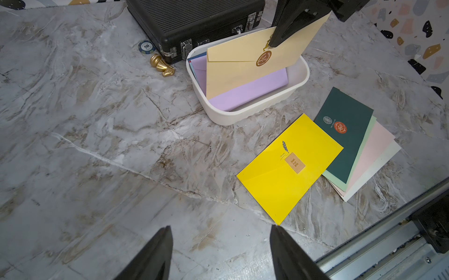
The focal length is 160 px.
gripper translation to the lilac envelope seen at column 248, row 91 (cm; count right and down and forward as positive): +6.0, -3.1, +29.7
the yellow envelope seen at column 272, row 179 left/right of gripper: right
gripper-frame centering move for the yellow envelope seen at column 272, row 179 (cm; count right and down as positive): +9.8, +10.5
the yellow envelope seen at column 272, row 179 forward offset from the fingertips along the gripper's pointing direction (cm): 18.3
